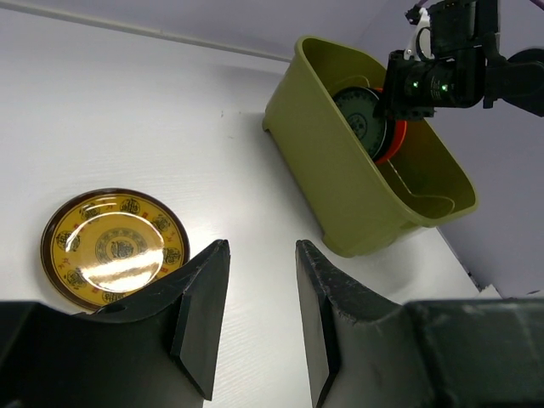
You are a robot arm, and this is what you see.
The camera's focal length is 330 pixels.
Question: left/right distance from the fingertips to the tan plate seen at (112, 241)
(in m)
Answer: 0.17 metres to the left.

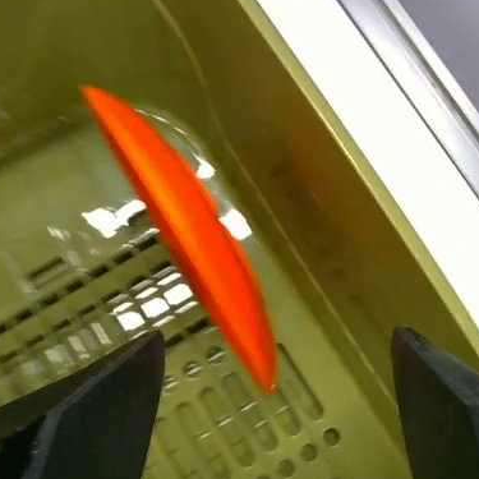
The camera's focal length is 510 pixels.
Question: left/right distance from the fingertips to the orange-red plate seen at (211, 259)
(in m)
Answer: 0.02 metres to the left.

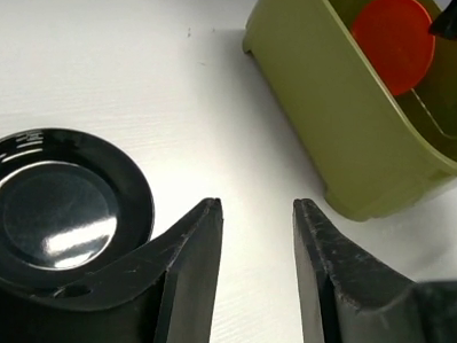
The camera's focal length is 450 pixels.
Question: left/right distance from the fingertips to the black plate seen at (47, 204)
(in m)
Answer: 0.18 metres to the left.

